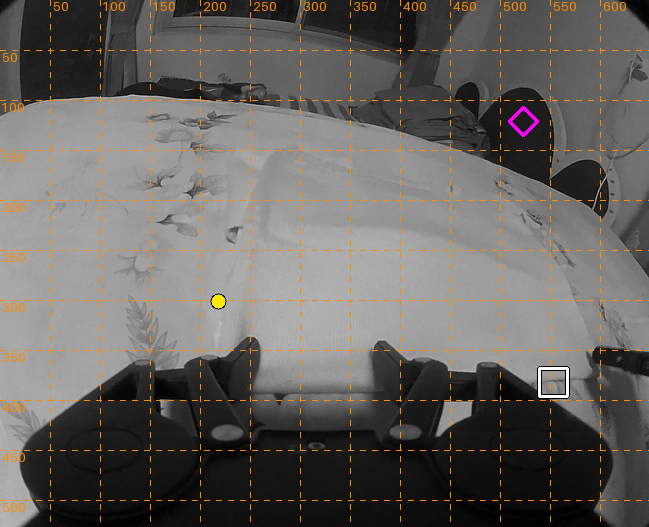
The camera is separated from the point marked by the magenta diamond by 44.2 inches.
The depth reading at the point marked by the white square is 7.1 inches.
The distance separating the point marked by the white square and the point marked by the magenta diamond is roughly 60.1 inches.
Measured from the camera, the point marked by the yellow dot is 6.6 inches away.
